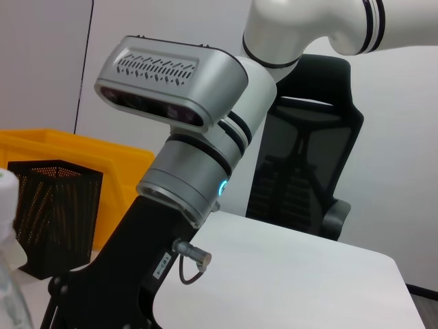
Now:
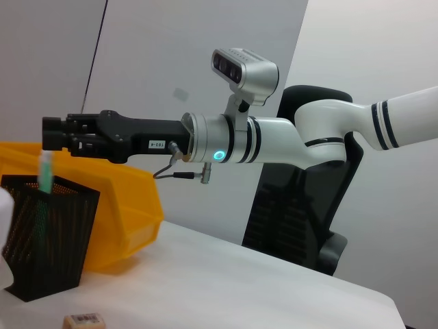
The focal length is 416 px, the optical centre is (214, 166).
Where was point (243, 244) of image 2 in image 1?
[246, 215]
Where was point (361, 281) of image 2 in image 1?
[368, 245]
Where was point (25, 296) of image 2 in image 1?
[40, 274]
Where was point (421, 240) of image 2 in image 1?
[426, 202]
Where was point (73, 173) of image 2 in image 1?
[75, 156]
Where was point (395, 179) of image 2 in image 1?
[397, 143]
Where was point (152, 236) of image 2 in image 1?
hidden
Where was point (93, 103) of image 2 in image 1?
[90, 86]
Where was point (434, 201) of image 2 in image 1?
[437, 162]
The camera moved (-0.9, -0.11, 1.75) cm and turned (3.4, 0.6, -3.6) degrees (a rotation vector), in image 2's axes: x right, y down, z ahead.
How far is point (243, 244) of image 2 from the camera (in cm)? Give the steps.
In image 1: (246, 215)
Lens distortion: small
Corrected for the turn = (246, 215) rotated by (-3.4, -0.6, 3.6) degrees = (238, 242)
Parallax in x = 238 - 243 = -5 px, too small to triangulate
Depth by eye: about 180.7 cm
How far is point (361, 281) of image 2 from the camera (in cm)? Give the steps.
In image 1: (368, 245)
Lens distortion: small
Corrected for the turn = (368, 245) rotated by (-3.4, -0.6, 3.6) degrees = (359, 280)
Parallax in x = 359 - 361 = -2 px, too small to triangulate
Depth by eye: about 246.8 cm
